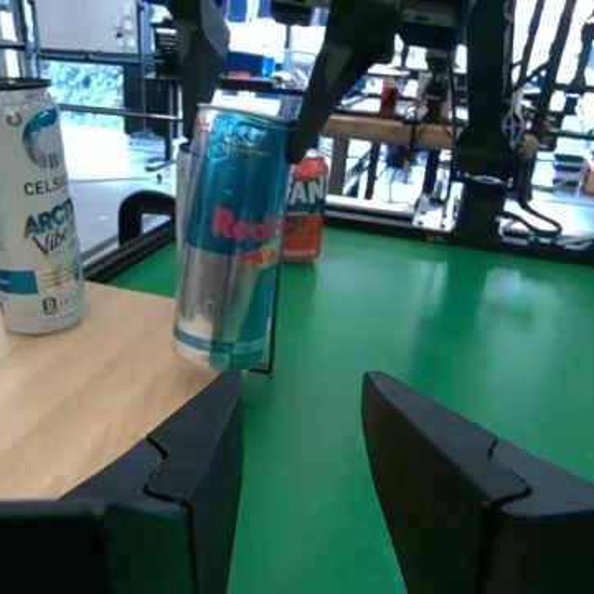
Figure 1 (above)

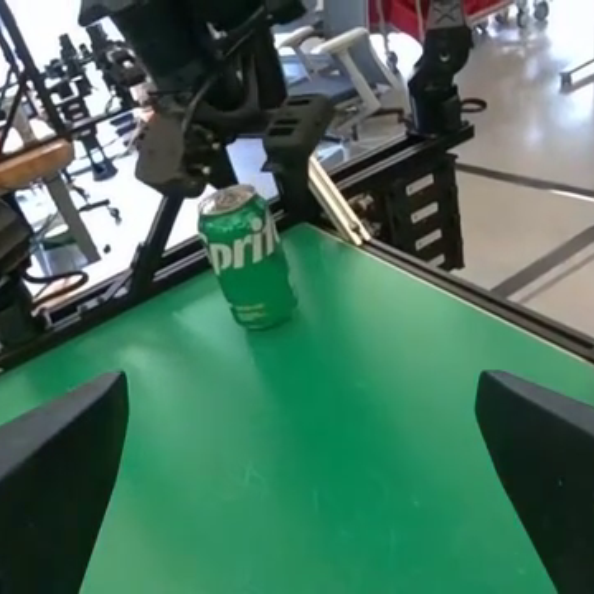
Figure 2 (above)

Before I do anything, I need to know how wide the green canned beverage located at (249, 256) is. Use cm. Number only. 6.2
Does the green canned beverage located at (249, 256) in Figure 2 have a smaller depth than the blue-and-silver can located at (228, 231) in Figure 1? No.
